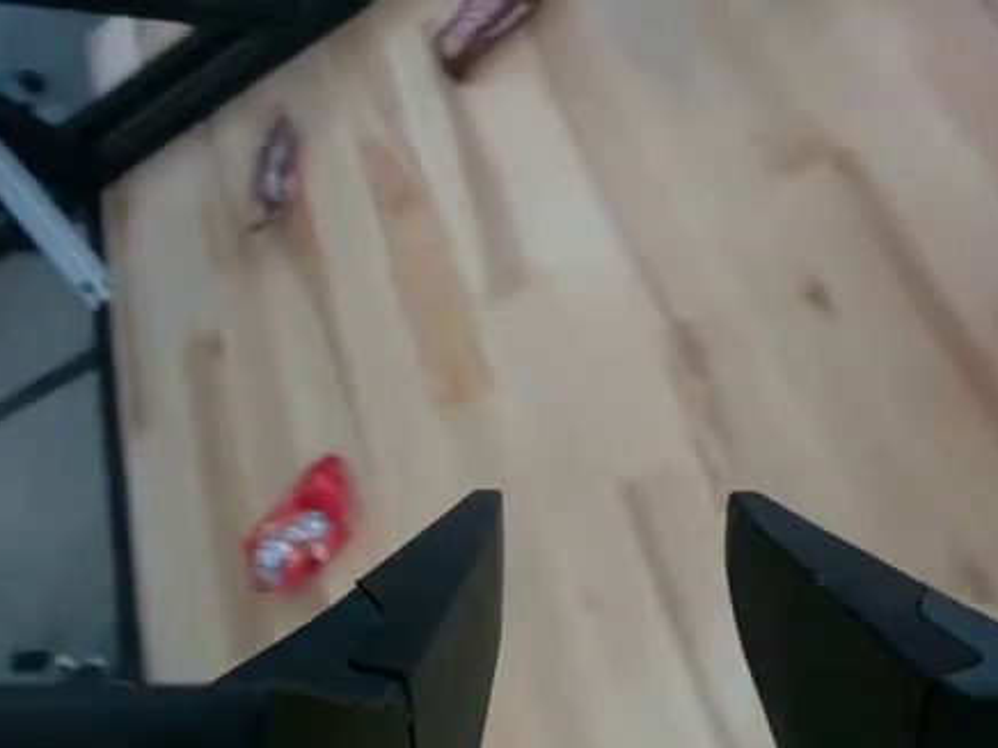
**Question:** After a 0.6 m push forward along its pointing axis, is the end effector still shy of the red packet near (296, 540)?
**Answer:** No.

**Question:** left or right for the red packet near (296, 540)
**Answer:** From what I can see, left.

